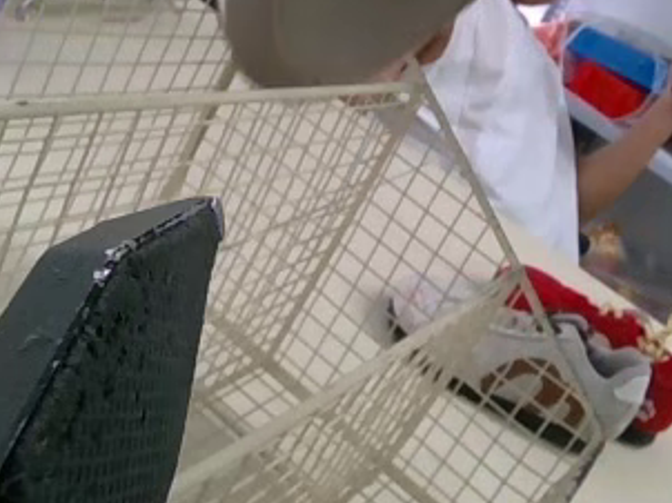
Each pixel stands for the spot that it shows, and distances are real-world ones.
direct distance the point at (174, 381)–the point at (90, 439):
2.1 centimetres
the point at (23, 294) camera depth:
7.5 centimetres
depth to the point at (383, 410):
39.0 centimetres
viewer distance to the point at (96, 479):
7.2 centimetres
